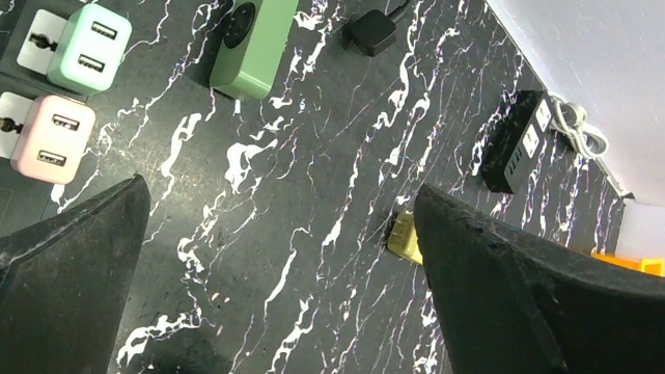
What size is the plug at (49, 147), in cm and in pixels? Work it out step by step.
Real size ≈ 3.9 cm
Edge pixels: (38, 178), (68, 100)
Apparent size = √((68 - 38)² + (178 - 100)²) = 84 px
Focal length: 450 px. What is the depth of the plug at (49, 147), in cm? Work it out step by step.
Depth = focal length × real size / apparent size = 450 × 3.9 / 84 = 20.9 cm
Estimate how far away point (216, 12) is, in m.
0.343
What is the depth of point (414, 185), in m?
0.492
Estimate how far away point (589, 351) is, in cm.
6.3
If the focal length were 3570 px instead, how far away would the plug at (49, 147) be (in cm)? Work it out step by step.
Depth = focal length × real size / apparent size = 3570 × 3.9 / 84 = 165.8 cm
